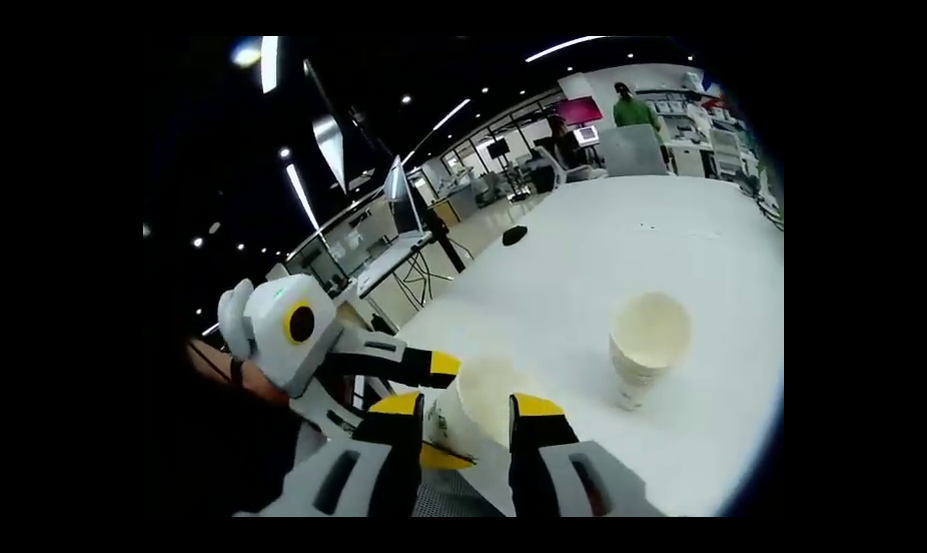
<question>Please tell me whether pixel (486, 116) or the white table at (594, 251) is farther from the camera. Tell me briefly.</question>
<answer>Looks like pixel (486, 116).</answer>
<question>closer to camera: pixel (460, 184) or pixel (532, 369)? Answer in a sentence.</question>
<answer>Pixel (532, 369) sits closer.</answer>
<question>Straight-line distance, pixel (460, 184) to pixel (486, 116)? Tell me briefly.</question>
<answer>Close to 1.97 meters.</answer>
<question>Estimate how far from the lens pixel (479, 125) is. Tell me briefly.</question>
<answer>4.08 meters from the camera.</answer>
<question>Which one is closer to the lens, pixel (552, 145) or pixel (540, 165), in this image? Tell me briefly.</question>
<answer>pixel (552, 145)</answer>
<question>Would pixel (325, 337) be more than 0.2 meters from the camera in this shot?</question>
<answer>no</answer>
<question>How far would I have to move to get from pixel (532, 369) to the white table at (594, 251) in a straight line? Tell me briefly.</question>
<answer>Somewhere around 0.30 meters.</answer>
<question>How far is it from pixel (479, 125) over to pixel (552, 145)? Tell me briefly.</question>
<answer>Roughly 3.73 meters in a straight line.</answer>
